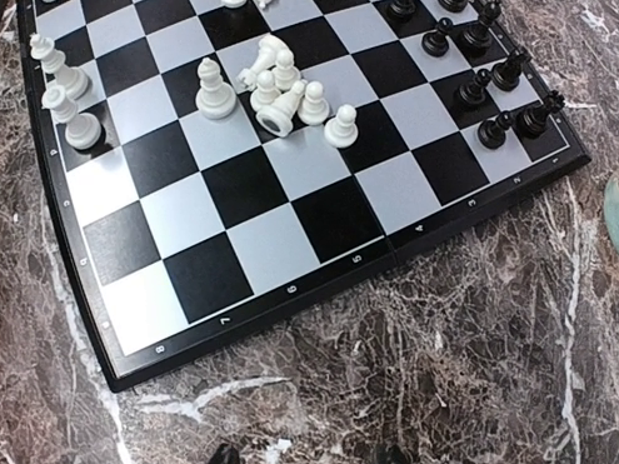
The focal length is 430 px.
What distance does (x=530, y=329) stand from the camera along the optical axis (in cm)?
20.2

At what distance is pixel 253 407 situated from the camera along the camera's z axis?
0.18 metres

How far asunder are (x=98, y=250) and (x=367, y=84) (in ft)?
0.51

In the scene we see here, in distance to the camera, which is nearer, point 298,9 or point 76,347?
point 76,347

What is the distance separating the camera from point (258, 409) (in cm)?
18.4

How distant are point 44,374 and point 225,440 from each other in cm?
9.9

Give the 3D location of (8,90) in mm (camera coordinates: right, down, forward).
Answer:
(-194, -93, 220)

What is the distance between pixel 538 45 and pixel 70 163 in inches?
11.92

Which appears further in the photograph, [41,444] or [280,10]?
[280,10]

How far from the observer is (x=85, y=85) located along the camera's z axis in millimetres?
201

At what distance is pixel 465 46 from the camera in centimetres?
22.5

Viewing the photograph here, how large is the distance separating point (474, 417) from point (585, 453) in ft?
0.27

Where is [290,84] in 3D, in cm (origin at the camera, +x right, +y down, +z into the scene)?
(-0.9, -7.3, 20.3)

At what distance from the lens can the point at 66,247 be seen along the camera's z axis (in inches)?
7.13

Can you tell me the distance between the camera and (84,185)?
189 millimetres

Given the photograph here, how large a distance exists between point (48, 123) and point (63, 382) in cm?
13.6

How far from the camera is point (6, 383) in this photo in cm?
17.6

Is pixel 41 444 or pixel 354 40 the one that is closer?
pixel 41 444

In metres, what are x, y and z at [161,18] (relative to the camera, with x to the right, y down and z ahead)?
(-0.085, -0.124, 0.217)

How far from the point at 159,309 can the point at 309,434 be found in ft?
0.29

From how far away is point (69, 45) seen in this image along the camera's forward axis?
8.29 inches
